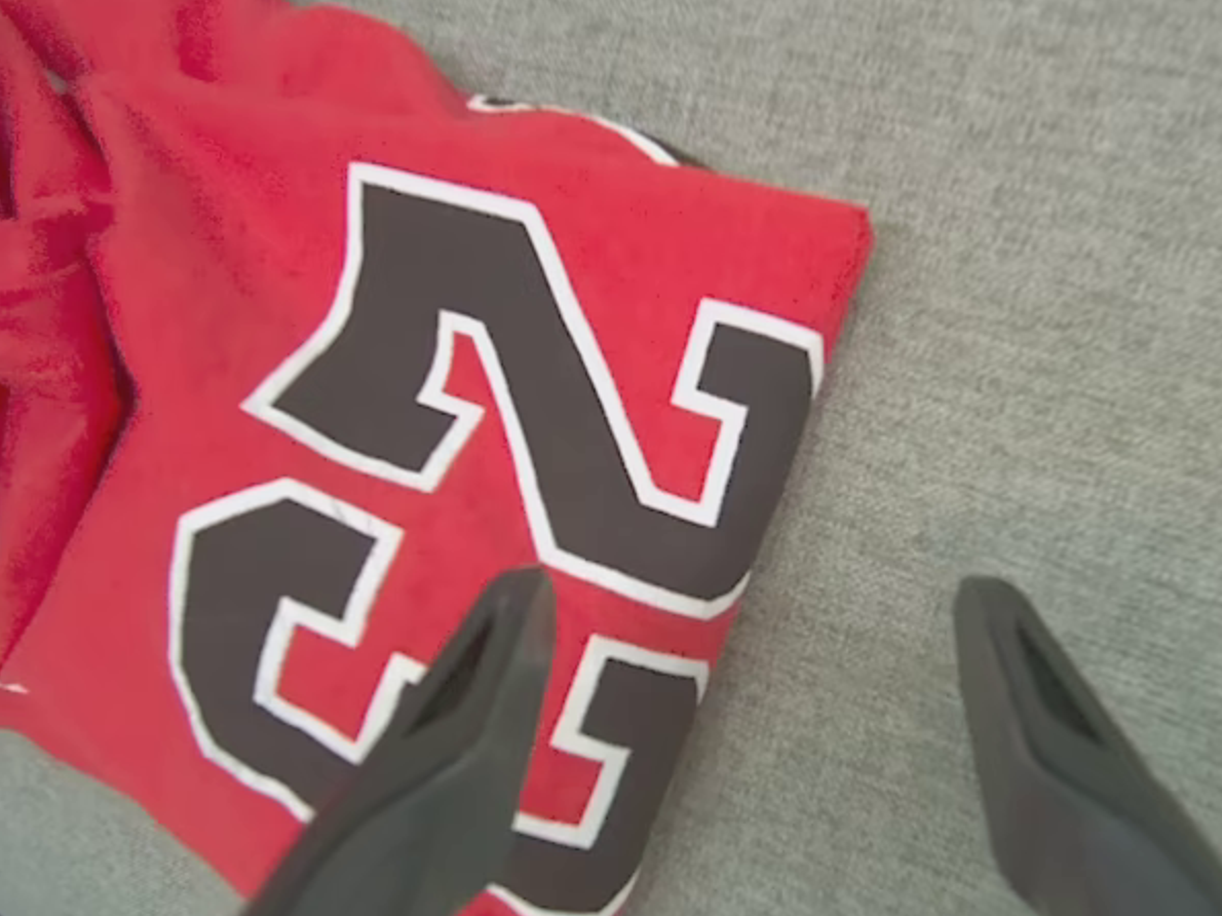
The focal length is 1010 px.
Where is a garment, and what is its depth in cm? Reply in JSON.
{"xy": [118, 268], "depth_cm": 15.7}
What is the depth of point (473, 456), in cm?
14.0
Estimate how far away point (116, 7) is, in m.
0.174
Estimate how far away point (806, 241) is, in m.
0.133
